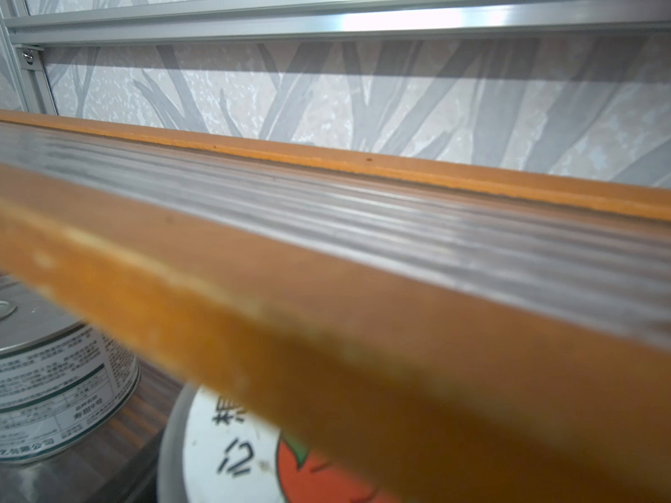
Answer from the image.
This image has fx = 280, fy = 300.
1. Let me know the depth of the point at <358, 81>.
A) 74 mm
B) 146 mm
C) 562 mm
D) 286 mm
D
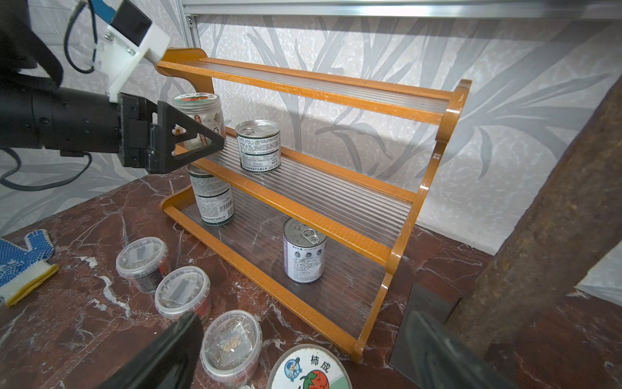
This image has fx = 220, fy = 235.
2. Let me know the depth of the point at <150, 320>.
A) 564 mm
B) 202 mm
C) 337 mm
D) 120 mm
C
